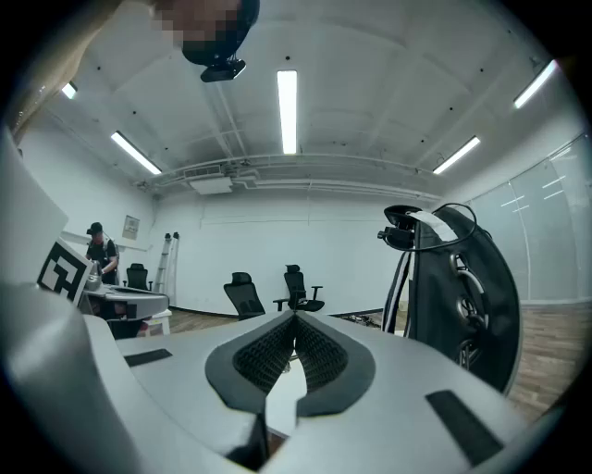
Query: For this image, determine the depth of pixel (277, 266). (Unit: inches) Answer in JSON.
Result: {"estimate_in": 108.6}
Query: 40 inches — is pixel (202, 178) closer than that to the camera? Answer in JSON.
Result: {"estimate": false}
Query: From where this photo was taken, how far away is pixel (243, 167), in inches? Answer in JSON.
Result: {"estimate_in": 99.9}
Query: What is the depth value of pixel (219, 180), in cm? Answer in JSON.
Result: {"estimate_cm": 242.2}
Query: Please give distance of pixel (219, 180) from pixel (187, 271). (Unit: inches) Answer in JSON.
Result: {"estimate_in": 83.1}
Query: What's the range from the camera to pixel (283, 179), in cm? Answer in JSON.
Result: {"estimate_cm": 255.8}
